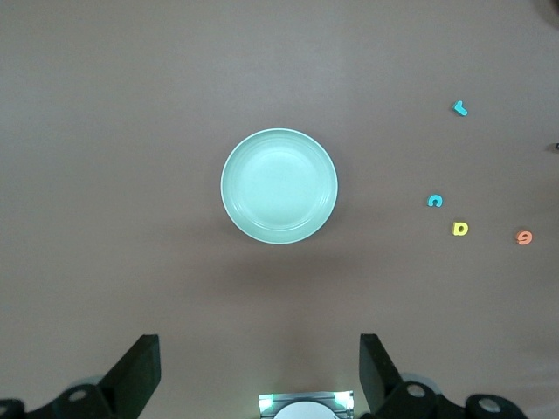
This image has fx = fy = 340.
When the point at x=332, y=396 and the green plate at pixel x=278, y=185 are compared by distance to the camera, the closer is the green plate at pixel x=278, y=185.
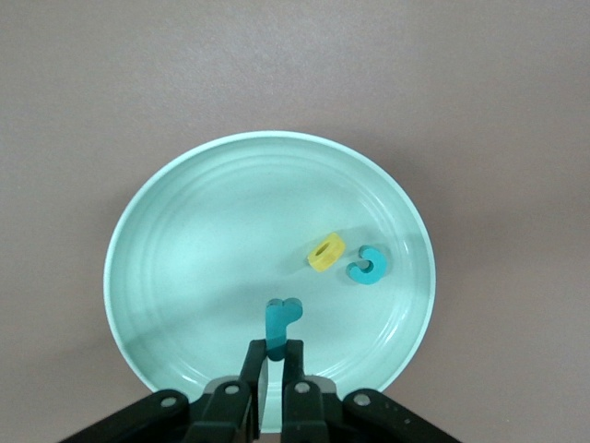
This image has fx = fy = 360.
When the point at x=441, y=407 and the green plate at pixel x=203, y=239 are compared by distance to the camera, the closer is the green plate at pixel x=203, y=239.
